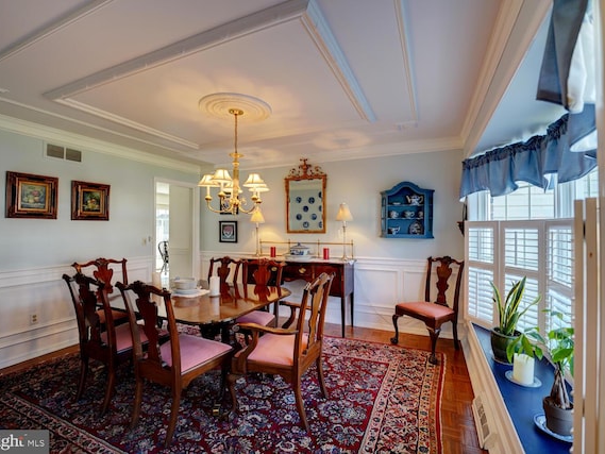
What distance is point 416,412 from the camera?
203 centimetres

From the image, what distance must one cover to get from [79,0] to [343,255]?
3300 millimetres

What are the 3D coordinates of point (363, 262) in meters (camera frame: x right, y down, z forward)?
(0.82, 0.47, 3.88)

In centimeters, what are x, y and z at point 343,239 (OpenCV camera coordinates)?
(58, 18, 401)

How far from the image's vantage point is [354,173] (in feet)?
12.9

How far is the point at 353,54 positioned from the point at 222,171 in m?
1.41

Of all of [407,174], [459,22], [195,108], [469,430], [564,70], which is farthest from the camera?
[407,174]

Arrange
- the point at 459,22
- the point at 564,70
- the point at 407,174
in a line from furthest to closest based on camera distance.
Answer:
the point at 407,174 → the point at 459,22 → the point at 564,70

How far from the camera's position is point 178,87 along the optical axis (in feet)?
7.45

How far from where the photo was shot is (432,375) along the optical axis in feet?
8.27

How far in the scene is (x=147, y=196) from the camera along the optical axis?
13.8ft

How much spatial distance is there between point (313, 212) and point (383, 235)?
1.04 m

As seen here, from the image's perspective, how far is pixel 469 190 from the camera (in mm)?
2966

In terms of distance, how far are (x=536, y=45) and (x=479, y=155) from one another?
1825 millimetres

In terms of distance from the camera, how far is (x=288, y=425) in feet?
6.31

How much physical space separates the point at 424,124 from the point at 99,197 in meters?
3.86

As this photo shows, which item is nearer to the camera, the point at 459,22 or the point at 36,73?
the point at 459,22

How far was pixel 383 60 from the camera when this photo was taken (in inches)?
73.2

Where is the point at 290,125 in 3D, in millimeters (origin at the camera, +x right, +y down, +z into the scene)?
(-115, -1065, 3087)

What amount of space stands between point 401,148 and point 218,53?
100 inches

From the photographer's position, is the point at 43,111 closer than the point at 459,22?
No

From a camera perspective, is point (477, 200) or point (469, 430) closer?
point (469, 430)

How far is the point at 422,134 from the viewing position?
3.30 m
